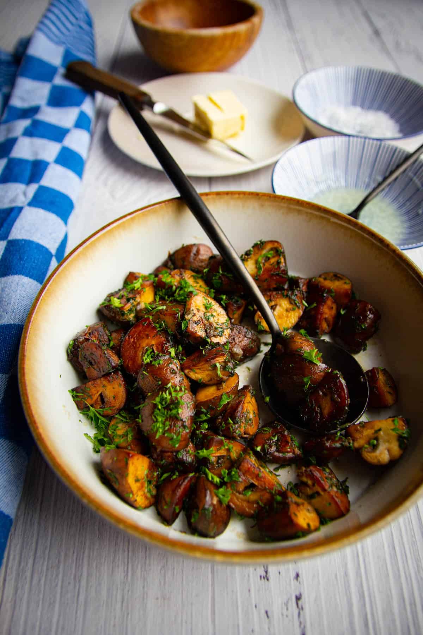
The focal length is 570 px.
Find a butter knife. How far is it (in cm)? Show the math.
Location: (138, 96)
Edges: (68, 64), (252, 159)
Size in the image = √((252 - 68)² + (159 - 64)²) = 207 px
Real size ≈ 17.1 cm
Depth = focal length · real size / size in the image = 570 · 17.1 / 207 = 47.1 cm
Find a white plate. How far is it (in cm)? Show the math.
Location: (208, 157)
Edges: (108, 126), (302, 124)
Size in the image = √((302 - 108)² + (126 - 124)²) = 194 px
Real size ≈ 16.2 cm
Depth = focal length · real size / size in the image = 570 · 16.2 / 194 = 47.6 cm
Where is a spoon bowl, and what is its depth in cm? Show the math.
Location: (332, 361)
Edges: (264, 397), (366, 379)
Size in the image = √((366 - 264)² + (397 - 379)²) = 104 px
Real size ≈ 5.7 cm
Depth = focal length · real size / size in the image = 570 · 5.7 / 104 = 31.2 cm
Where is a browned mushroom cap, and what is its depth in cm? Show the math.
Location: (168, 418)
Edges: (165, 449), (172, 385)
Size in the image = √((172 - 165)² + (449 - 385)²) = 64 px
Real size ≈ 3.0 cm
Depth = focal length · real size / size in the image = 570 · 3.0 / 64 = 26.7 cm
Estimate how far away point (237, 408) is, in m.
0.28
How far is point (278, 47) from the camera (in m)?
0.61
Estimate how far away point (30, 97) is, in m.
0.47
